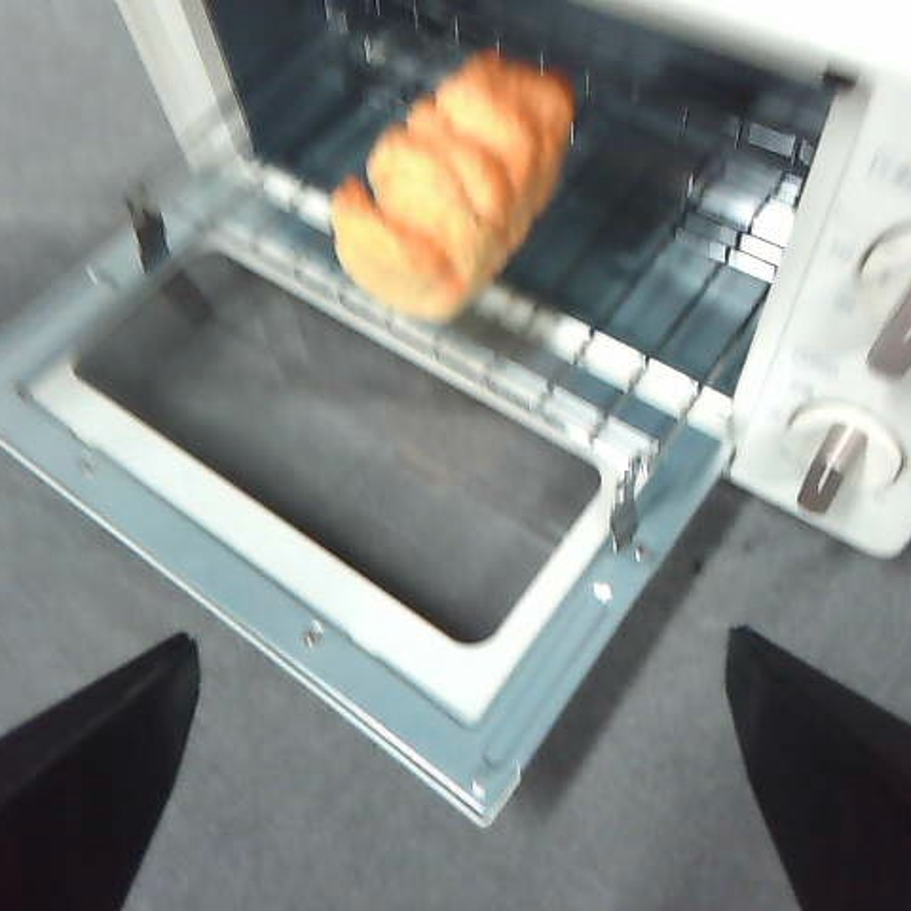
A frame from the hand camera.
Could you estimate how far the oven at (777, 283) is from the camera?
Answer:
The distance from the camera to the oven at (777, 283) is 252 millimetres.
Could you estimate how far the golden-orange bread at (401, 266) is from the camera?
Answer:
The distance from the camera to the golden-orange bread at (401, 266) is 300 millimetres.
